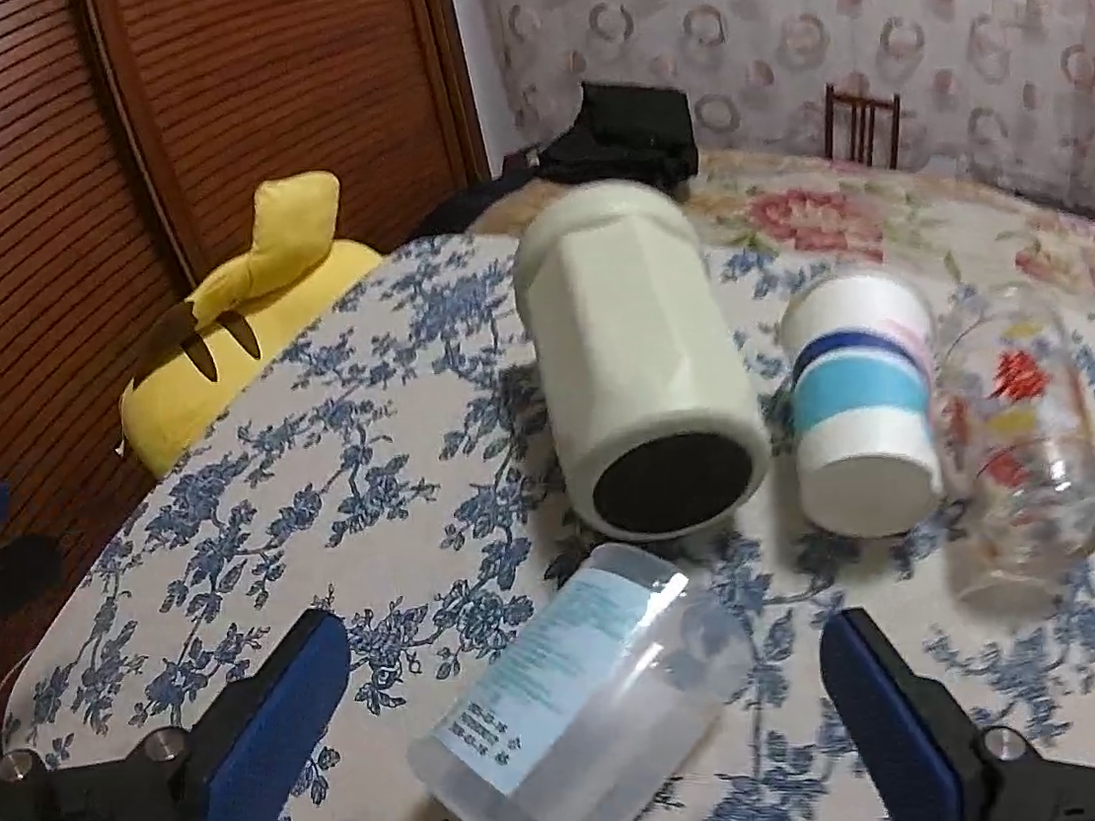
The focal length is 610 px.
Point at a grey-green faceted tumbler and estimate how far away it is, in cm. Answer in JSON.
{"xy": [636, 376], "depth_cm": 18.8}
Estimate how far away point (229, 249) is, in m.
0.81
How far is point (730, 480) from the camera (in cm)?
20.3
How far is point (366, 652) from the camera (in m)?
0.21
